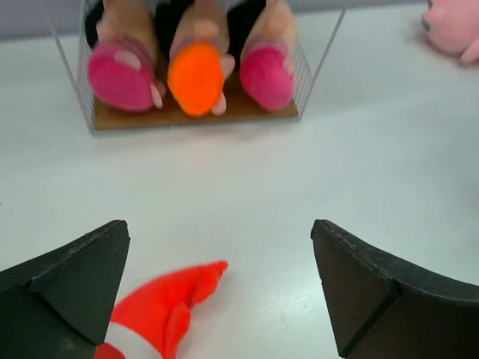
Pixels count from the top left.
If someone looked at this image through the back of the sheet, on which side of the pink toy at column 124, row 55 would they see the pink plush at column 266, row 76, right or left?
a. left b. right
a
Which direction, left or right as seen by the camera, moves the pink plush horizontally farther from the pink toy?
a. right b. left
a
